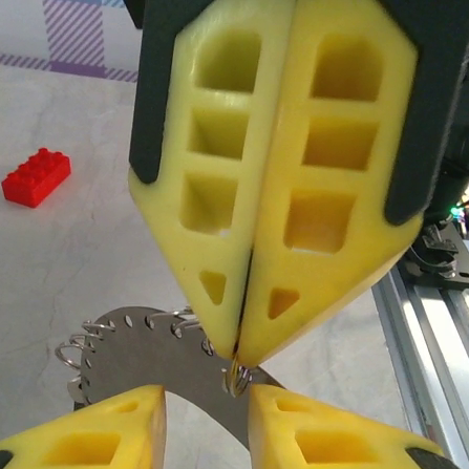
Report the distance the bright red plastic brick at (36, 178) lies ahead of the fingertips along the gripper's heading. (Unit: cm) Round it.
29
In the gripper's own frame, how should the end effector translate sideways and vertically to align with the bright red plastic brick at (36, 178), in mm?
left 150, down 29
